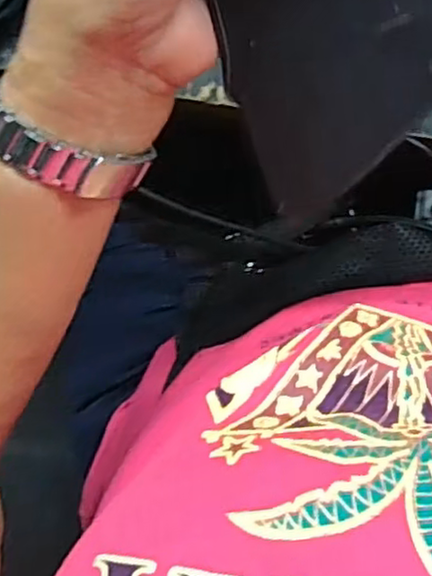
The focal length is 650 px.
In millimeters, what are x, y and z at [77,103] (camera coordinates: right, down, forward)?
(-46, -63, 221)

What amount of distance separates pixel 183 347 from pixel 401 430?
195 mm

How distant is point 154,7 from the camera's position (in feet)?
0.650

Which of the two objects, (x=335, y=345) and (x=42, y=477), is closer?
(x=335, y=345)

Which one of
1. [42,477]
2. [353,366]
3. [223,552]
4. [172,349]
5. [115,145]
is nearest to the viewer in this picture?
[223,552]

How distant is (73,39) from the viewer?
0.203m

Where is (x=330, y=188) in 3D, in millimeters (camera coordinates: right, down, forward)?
(48, -42, 263)

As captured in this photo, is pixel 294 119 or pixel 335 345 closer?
pixel 294 119

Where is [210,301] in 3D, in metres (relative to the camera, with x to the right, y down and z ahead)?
(-0.001, 0.006, 0.430)

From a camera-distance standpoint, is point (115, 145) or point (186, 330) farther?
point (186, 330)

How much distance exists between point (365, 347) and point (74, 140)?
145 mm

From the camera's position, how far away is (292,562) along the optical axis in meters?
0.202

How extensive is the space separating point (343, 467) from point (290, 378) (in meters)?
0.058

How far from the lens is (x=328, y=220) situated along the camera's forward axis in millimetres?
411

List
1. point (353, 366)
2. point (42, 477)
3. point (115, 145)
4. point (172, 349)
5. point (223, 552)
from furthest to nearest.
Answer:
point (42, 477) > point (172, 349) > point (353, 366) > point (115, 145) > point (223, 552)

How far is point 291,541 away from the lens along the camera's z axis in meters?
0.208

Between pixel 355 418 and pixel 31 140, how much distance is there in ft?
0.516

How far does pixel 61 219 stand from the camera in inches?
9.77

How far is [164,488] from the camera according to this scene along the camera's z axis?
244 millimetres

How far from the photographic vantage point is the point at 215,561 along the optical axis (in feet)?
0.688

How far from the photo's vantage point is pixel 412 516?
0.695 feet

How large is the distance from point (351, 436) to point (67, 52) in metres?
0.166
